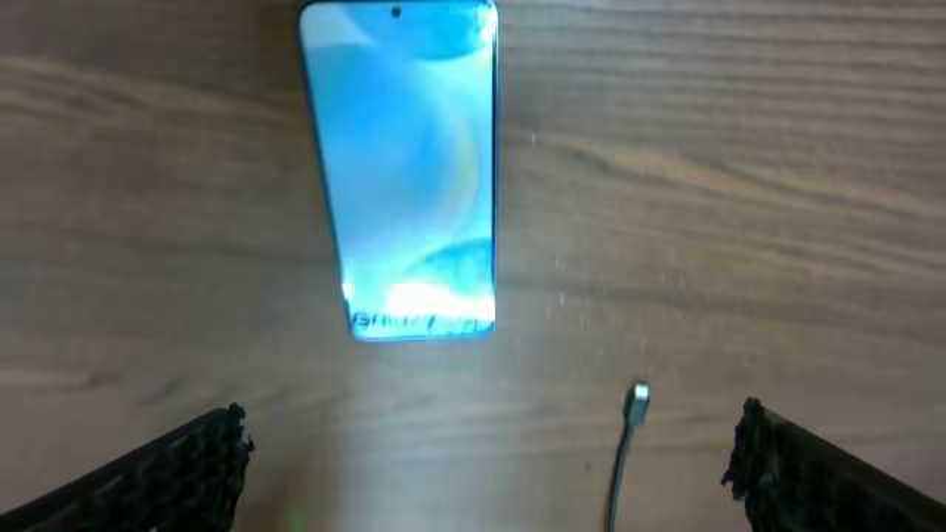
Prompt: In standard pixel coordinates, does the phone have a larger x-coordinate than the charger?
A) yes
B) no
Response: B

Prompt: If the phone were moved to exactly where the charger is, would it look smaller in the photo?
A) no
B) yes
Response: B

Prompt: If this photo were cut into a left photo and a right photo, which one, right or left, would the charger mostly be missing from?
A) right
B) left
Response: B

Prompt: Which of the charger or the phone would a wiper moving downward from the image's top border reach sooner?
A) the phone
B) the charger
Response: A

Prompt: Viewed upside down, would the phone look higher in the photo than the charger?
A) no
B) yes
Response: A

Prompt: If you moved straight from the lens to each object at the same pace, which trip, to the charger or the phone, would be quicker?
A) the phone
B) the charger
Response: A

